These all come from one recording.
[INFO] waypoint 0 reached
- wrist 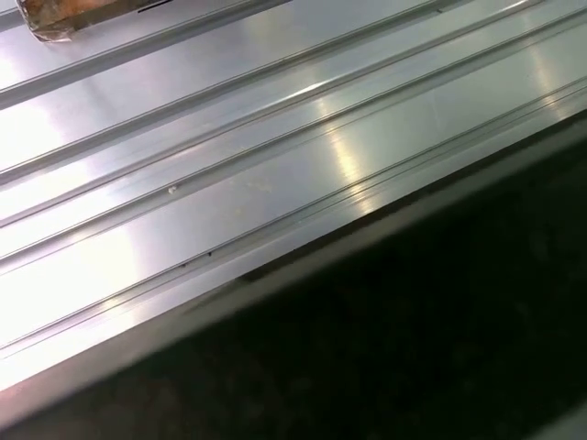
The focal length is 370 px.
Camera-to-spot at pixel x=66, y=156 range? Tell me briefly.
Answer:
The spot at pixel x=66, y=156 sits about 18.6 cm away.
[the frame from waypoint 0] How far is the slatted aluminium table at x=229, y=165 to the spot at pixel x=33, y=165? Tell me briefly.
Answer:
Somewhere around 9.9 cm.
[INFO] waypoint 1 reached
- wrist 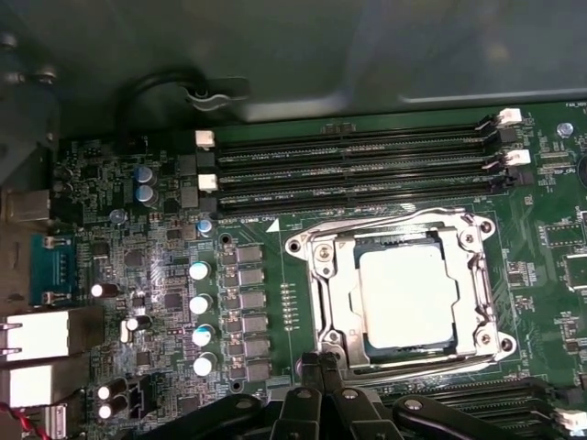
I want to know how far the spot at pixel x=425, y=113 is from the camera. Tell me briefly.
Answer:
Around 18.4 cm.
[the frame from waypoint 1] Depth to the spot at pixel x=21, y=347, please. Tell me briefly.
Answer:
That's 13.3 cm.
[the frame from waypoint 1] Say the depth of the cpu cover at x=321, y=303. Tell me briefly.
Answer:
Somewhere near 16.5 cm.
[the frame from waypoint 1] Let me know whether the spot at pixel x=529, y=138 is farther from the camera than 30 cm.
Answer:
No.
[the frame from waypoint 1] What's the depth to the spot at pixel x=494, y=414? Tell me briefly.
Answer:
That's 15.9 cm.
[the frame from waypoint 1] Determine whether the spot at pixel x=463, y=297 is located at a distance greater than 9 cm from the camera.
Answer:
Yes.
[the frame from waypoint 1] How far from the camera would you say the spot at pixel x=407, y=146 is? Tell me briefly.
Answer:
It's 18.0 cm away.
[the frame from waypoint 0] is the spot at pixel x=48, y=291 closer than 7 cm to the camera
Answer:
No.
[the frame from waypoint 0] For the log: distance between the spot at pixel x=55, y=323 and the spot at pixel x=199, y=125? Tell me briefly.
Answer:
That's roughly 12.4 cm.
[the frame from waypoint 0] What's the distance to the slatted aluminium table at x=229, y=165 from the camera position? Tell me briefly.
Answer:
I'd say 19.5 cm.
